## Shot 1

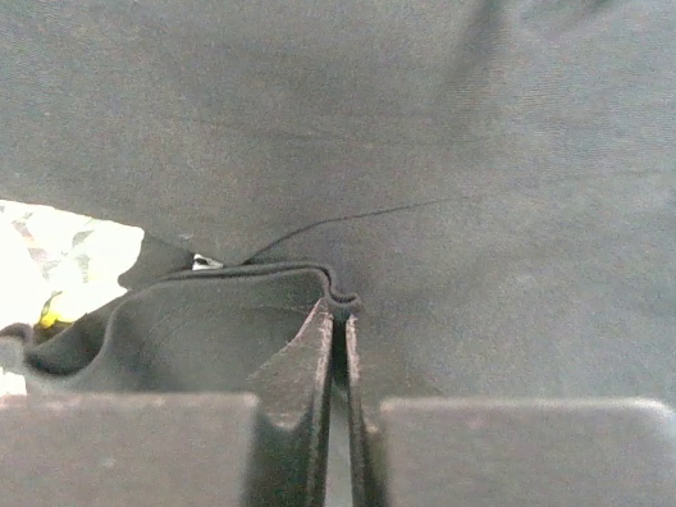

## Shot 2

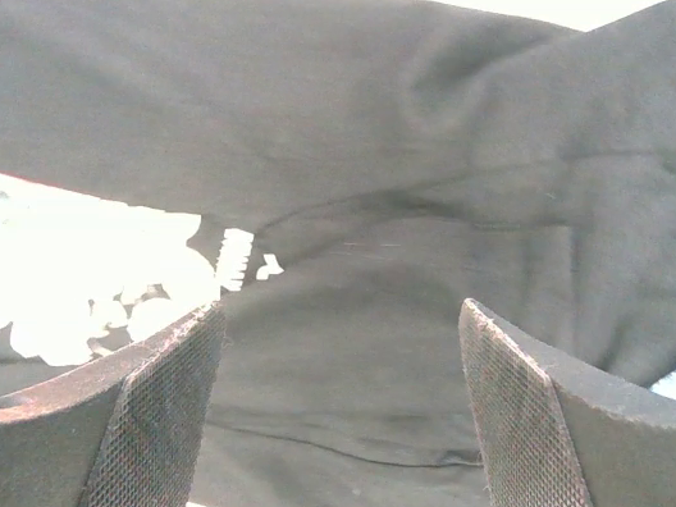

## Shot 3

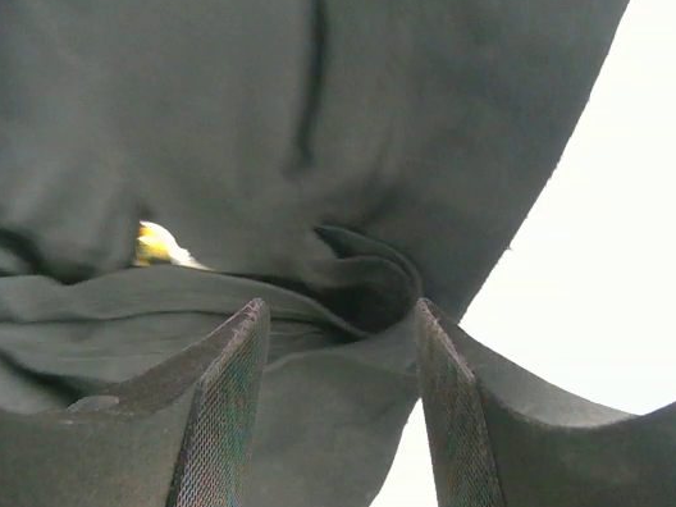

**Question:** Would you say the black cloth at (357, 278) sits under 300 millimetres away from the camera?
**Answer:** yes

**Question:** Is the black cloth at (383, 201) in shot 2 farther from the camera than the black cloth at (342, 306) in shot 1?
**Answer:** yes

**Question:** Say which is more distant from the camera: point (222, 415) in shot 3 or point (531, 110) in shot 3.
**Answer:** point (531, 110) in shot 3

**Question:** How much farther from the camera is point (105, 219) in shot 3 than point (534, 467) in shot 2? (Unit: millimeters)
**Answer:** 175 millimetres

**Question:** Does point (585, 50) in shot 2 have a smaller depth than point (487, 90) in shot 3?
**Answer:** no

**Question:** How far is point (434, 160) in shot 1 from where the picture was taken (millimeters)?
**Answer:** 167 millimetres

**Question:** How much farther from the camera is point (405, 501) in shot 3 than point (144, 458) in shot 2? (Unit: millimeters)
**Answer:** 147 millimetres

